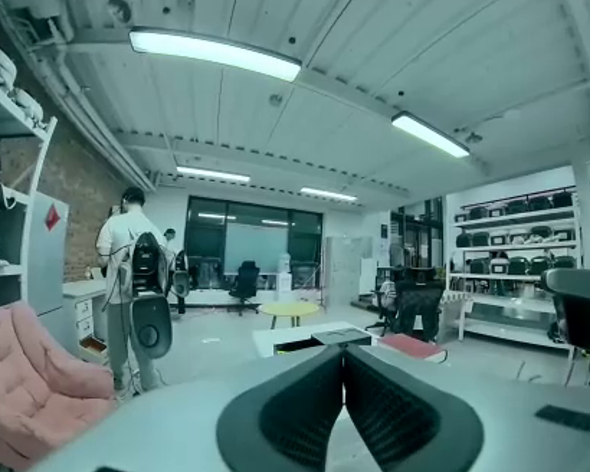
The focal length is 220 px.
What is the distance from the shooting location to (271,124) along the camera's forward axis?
9.220 ft

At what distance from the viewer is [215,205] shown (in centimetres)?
522.7

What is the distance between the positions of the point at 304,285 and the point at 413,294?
370.4 cm

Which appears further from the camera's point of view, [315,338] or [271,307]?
[271,307]

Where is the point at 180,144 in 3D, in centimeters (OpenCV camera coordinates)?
(-188.1, -144.6, 329.6)

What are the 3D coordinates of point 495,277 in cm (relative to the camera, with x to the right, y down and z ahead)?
(287.2, 61.4, 229.1)

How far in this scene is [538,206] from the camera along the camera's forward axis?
70.95 inches

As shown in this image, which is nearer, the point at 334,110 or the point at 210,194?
the point at 334,110

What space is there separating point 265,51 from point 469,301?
387.5 centimetres

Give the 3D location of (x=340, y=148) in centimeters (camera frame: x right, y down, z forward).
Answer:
(68.8, -140.1, 327.5)

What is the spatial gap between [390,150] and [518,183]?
5.001 metres

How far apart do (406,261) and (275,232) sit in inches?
138.57

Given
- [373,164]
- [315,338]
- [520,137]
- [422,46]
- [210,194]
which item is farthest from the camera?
[210,194]

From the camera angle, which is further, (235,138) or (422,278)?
(235,138)

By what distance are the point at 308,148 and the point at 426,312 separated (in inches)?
115.16

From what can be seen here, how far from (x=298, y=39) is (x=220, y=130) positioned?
6.254 feet

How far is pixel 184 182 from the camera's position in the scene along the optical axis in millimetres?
5037

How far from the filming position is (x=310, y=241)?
572.8cm

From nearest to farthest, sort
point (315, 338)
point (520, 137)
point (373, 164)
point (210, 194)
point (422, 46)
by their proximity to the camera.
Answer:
point (315, 338) < point (422, 46) < point (520, 137) < point (373, 164) < point (210, 194)

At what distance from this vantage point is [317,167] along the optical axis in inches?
158.94

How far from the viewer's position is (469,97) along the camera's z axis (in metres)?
1.581

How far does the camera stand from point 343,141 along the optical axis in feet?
9.991

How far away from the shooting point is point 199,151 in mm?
3384
